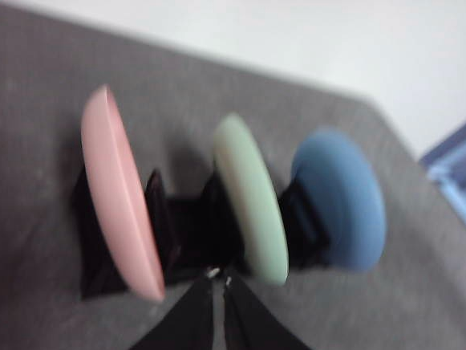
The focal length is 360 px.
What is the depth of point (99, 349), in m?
0.340
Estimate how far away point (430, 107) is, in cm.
117.5
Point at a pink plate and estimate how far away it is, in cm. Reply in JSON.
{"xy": [112, 174], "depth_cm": 24.1}
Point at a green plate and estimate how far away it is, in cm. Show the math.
Location: (241, 168)
Edges: (225, 118), (279, 283)
Span in the image = sqrt((279 - 225)^2 + (283 - 118)^2) = 174 px
True span: about 17.3 cm
Distance from the camera = focal length * true span / span in the image = 360 * 17.3 / 174 = 35.8 cm
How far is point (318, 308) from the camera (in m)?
0.504
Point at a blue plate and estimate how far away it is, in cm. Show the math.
Location: (331, 168)
Edges: (316, 131), (368, 268)
Span in the image = sqrt((368 - 316)^2 + (268 - 131)^2) = 147 px
True span: about 18.5 cm
Distance from the camera = focal length * true span / span in the image = 360 * 18.5 / 147 = 45.3 cm
